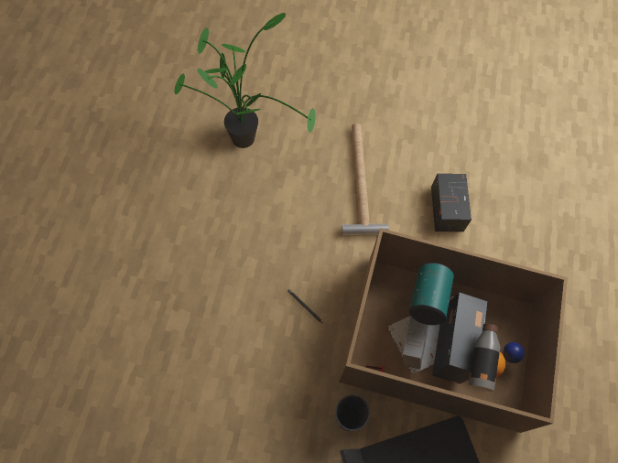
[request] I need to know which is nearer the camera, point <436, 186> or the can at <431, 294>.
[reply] the can at <431, 294>
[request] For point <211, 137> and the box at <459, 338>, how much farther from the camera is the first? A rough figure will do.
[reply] 0.3 m
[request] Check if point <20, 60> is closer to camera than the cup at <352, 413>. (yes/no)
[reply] no
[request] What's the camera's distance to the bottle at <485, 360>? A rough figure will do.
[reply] 1.1 m
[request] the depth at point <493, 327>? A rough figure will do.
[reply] 1.2 m
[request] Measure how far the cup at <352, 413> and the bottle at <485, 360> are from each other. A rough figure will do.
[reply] 0.3 m
